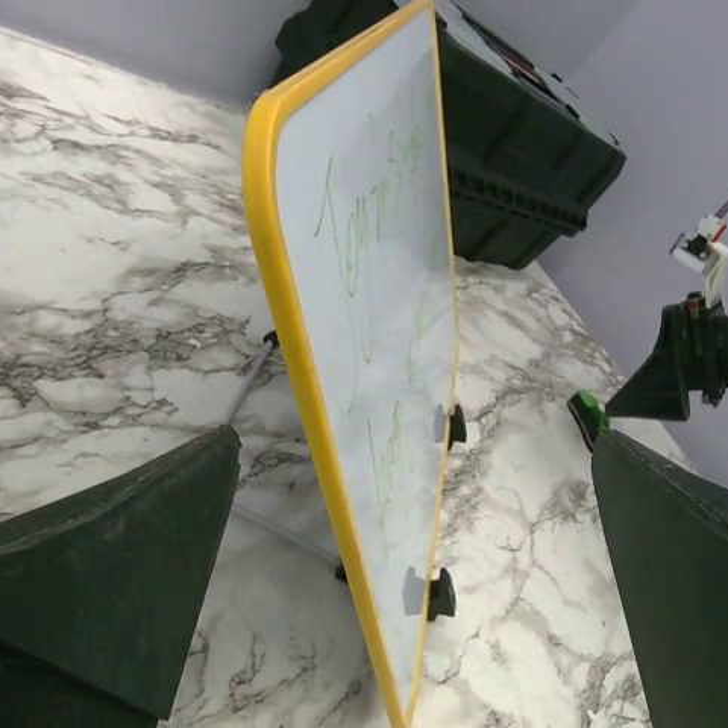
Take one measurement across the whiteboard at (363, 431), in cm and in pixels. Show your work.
True span ≈ 23.8 cm
Edge pixels: (335, 52), (383, 694)
Span in the image = √((383 − 335)² + (694 − 52)²) = 644 px
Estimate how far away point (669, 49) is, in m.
0.810
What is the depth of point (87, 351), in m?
0.324
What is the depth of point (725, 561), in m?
0.081
